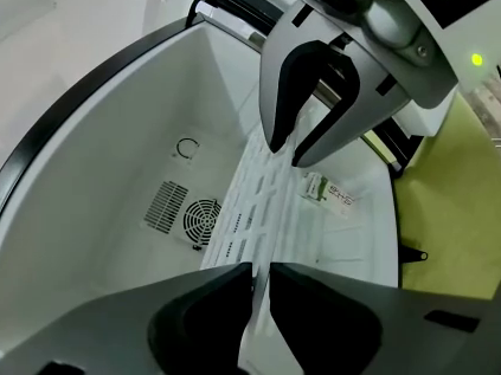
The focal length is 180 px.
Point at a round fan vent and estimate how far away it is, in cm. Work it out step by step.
Position in the image: (200, 217)
Opposite edges: (192, 240), (206, 200)
Size in pixels = √((206 - 192)² + (240 - 200)²) = 42 px
Physical size ≈ 7.5 cm
Distance = focal length · physical size / size in pixels = 180 · 7.5 / 42 = 32.1 cm
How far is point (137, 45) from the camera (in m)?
0.13
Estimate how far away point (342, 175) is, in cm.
35.0
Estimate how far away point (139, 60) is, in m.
0.13
